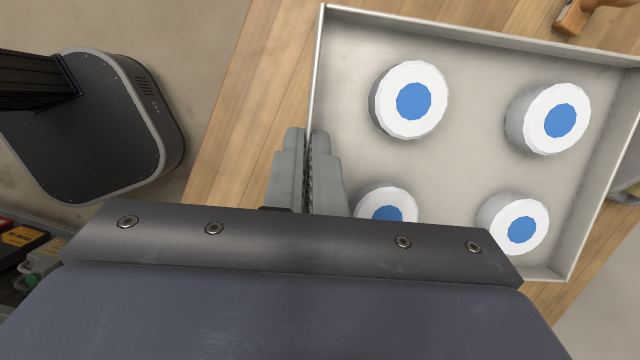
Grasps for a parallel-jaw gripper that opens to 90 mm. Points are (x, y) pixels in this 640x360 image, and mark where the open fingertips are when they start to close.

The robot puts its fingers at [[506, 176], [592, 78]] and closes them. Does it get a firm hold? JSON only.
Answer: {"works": true}

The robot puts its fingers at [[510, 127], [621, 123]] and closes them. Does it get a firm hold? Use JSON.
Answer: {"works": false, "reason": "finger_hits_object"}

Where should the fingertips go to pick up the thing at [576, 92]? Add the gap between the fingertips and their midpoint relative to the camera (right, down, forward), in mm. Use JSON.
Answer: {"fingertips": [[495, 152], [581, 83]], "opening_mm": 64, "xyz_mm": [137, -38, 170]}

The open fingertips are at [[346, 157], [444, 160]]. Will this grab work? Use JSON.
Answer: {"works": false, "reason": "misses"}

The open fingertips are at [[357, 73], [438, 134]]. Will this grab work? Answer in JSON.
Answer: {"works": true}

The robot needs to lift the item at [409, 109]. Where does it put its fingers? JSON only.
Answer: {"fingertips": [[391, 149], [421, 49]]}

